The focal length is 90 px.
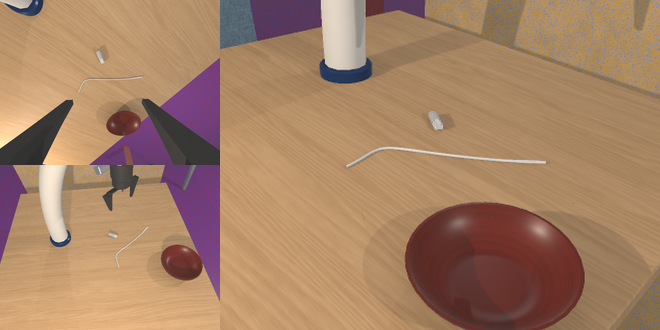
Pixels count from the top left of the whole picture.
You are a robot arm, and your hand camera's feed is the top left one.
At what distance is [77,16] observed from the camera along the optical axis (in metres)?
0.23

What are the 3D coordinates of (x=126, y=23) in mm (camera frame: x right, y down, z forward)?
(48, -168, 243)

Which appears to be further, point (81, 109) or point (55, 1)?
point (81, 109)

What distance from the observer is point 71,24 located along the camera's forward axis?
23.6cm

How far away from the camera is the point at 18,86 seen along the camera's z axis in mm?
308

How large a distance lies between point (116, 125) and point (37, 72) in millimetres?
389

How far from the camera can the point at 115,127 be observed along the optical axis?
0.41 meters

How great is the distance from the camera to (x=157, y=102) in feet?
1.24

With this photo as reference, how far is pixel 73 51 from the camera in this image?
0.27m

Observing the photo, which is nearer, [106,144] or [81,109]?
[81,109]

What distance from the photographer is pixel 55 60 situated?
0.28 meters

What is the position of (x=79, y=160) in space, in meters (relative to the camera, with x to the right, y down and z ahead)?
(-0.198, 0.511, 0.554)

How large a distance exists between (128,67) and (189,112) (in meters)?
2.07

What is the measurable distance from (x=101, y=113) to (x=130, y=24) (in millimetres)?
355

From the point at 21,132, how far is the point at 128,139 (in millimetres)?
1988

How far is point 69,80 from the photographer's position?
308 millimetres

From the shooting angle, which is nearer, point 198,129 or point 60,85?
point 60,85

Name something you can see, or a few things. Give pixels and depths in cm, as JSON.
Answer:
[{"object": "plug", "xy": [100, 57], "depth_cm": 26.7}, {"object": "bowl", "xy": [123, 123], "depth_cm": 41.6}]
